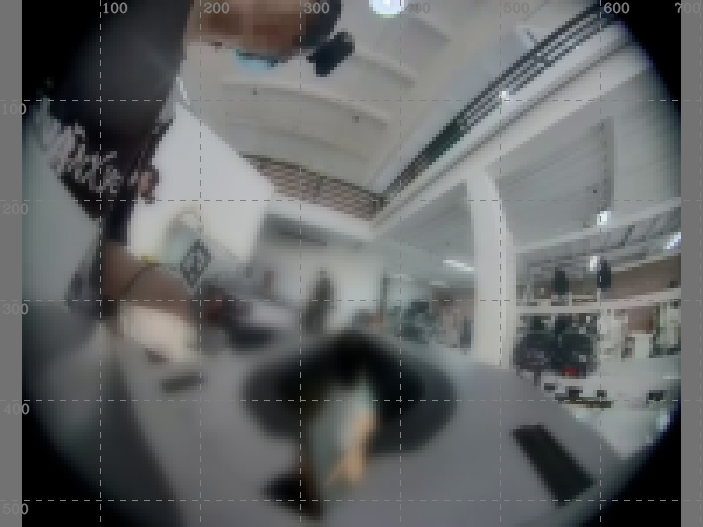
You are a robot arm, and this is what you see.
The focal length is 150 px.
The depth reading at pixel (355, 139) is 4.46 m.
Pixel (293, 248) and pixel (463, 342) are 6.29 m apart.
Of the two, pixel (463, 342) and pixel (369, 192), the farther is pixel (463, 342).
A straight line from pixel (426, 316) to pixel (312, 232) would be 4.47 m long.
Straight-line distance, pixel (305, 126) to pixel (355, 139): 1.74 m.
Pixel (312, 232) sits 4.13 m from the camera.
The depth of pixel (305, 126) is 4.11 m.
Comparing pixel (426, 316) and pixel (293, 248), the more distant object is pixel (426, 316).
